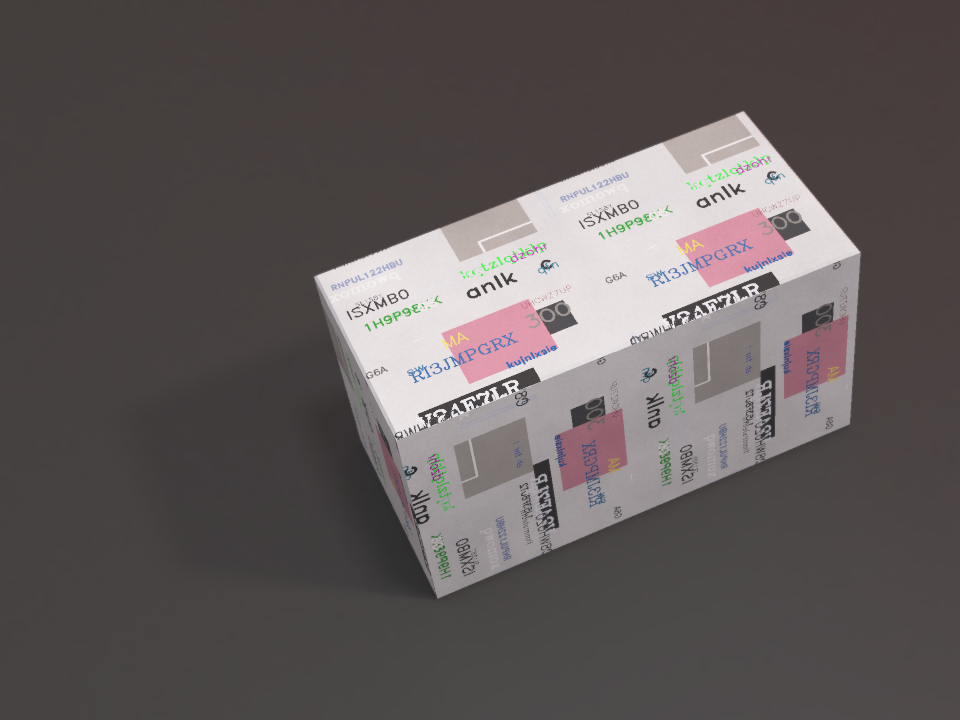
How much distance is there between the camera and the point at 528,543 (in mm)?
474

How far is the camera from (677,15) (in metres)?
0.625

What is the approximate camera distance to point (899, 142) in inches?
22.41

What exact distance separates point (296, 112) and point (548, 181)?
3.96 inches

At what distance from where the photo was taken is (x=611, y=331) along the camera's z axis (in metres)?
0.435

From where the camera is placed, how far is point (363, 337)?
444 millimetres

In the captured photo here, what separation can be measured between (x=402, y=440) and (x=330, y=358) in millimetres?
121

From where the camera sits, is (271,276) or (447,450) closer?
(447,450)

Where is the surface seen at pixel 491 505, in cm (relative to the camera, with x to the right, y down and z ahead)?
(0.3, 3.8, 45.5)

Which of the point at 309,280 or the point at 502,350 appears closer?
the point at 502,350

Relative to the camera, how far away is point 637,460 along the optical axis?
0.467 metres

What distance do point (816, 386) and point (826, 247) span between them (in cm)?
4.9

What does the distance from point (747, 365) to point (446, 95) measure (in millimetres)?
200

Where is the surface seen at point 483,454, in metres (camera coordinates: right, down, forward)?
(0.001, 0.024, 0.439)

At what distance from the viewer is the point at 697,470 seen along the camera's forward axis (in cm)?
48.2

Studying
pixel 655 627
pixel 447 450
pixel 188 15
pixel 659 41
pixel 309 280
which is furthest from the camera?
pixel 188 15

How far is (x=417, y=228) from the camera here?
571mm
